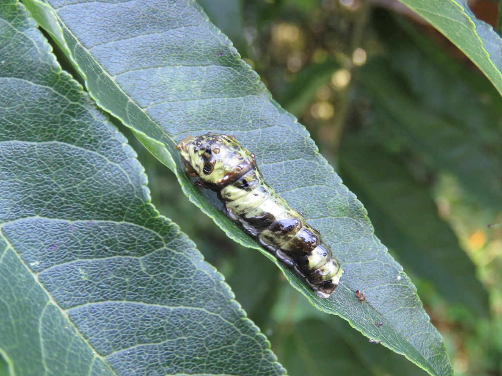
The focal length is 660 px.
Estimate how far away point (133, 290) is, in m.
0.082
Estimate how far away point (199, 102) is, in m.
0.092
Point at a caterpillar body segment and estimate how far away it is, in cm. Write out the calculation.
Location: (260, 207)
Edges: (190, 137), (335, 286)
Size in pixels = sqrt((335 - 190)^2 + (286 - 137)^2) = 208 px
True size ≈ 3.0 cm
Distance = focal length * true size / size in pixels = 660 * 3.0 / 208 = 9.5 cm
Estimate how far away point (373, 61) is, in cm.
14.2
